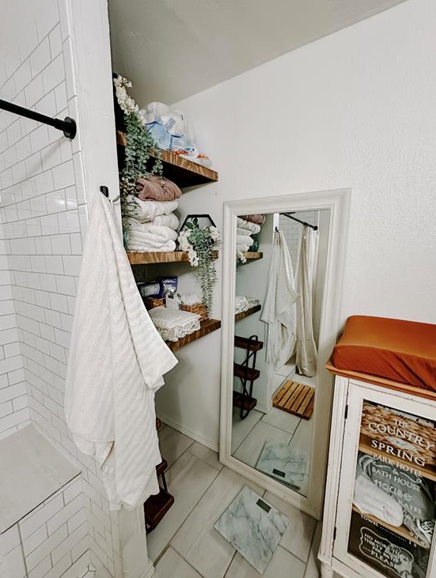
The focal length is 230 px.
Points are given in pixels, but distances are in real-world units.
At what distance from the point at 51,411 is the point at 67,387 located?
0.54 m

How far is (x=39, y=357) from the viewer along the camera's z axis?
1101 mm

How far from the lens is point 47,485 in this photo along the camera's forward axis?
924 mm

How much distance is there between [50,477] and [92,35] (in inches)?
61.6

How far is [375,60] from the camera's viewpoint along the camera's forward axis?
830 millimetres

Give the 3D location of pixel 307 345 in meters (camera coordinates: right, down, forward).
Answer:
(0.44, 0.28, 1.13)

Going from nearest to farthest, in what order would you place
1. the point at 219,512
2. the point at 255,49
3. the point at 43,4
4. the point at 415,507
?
the point at 43,4
the point at 415,507
the point at 255,49
the point at 219,512

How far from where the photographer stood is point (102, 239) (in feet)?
2.17

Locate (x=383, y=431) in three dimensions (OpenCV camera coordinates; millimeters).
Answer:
(559, 480, 790)

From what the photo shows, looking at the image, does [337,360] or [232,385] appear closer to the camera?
[337,360]

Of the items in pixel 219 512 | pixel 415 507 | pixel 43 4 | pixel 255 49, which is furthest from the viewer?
pixel 219 512

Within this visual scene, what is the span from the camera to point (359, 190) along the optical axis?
0.92m

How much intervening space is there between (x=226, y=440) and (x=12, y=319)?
4.59 feet

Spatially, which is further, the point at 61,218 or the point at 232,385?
the point at 232,385

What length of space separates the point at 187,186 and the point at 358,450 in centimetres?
150

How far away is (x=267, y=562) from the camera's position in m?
1.03

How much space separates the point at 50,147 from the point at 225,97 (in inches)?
35.0

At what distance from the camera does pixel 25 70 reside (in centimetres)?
79

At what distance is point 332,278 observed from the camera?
3.31ft

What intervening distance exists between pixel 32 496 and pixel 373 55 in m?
2.07

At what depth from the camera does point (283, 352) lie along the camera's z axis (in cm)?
123

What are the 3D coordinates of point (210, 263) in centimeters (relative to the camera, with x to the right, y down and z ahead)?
(-5, -15, 135)

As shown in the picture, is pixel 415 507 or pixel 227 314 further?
pixel 227 314
